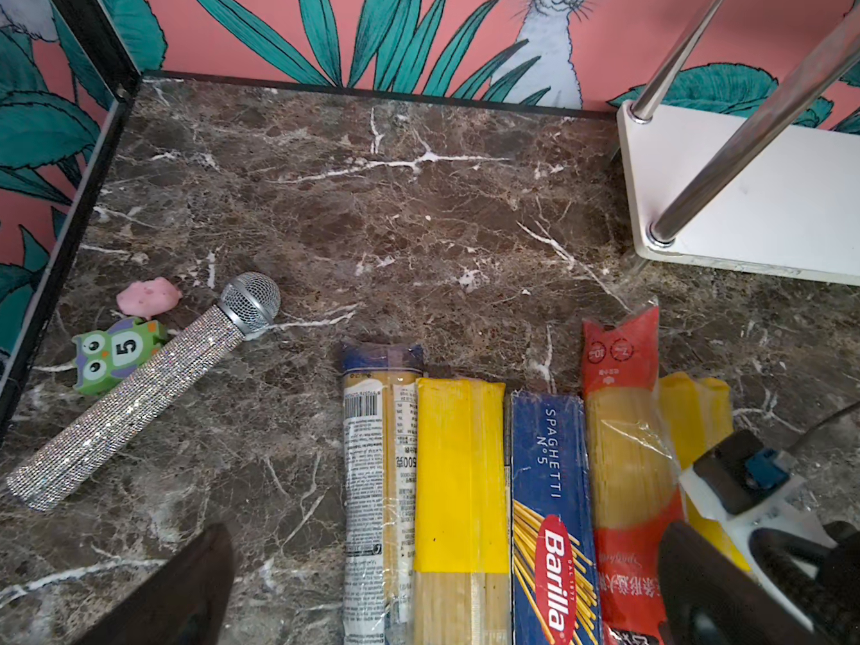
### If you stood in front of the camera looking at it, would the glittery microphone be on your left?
no

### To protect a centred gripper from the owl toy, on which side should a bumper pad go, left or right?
left

